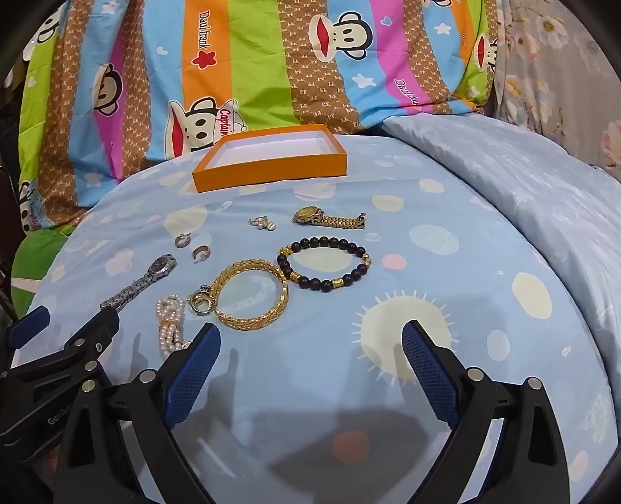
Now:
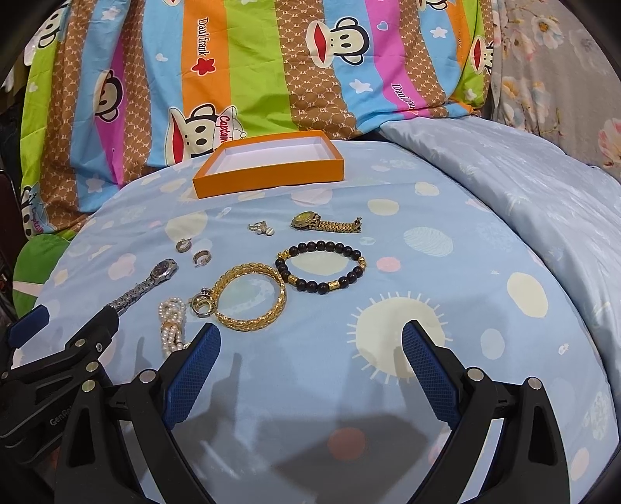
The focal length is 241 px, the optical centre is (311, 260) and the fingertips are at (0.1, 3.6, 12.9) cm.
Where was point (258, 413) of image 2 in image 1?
[258, 414]
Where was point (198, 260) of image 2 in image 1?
[198, 256]
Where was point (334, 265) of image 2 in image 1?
[338, 262]
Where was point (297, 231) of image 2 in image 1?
[300, 226]
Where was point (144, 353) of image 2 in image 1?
[141, 349]
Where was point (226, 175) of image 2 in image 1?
[227, 169]
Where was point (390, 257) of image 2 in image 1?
[395, 255]
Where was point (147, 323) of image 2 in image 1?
[145, 320]
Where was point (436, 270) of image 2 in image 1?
[441, 268]
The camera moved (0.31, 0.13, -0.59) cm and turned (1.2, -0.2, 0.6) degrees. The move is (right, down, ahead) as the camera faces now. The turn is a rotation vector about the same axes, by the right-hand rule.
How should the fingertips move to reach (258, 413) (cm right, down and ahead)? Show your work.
Match in image 1: (258, 414)
Lens distortion: too large to triangulate
Depth: about 11.3 cm
Right of the camera: about -3.0 cm
Down from the camera: about 8.5 cm
Offset = (right, down, depth) - fingertips = (-3.0, 8.5, 11.3) - (0.1, 3.6, 12.9) = (-3.1, 4.9, -1.6) cm
If I closed now, would that point be between the fingertips? no
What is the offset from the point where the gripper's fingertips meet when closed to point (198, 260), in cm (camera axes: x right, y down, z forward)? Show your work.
Match in image 1: (198, 256)
Lens distortion: small
Corrected for the turn = (198, 256) rotated by (-1.2, 0.2, -0.6) degrees = (199, 262)
Disparity in y = 262 - 260 = 2 px, too small to triangulate
Depth: about 21.1 cm
Right of the camera: about -10.7 cm
Down from the camera: about 0.0 cm
Offset = (right, down, depth) - fingertips = (-10.7, 0.0, 21.1) - (0.1, 3.6, 12.9) = (-10.8, -3.6, 8.2) cm
If I closed now, would that point be between the fingertips? no
